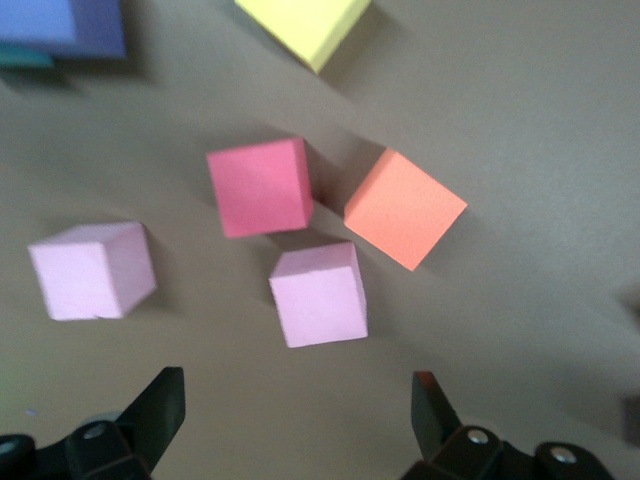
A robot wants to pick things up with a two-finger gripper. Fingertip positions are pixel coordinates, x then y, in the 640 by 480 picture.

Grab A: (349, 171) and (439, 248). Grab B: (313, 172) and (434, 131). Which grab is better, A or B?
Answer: A

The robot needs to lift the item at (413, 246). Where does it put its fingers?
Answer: [[342, 226], [457, 179]]

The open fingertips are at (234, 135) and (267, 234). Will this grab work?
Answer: Yes

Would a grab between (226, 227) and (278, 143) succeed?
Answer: No

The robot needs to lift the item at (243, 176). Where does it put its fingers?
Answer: [[211, 184], [325, 184]]

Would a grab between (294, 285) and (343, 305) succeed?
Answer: No

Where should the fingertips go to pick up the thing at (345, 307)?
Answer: [[270, 290], [374, 284]]

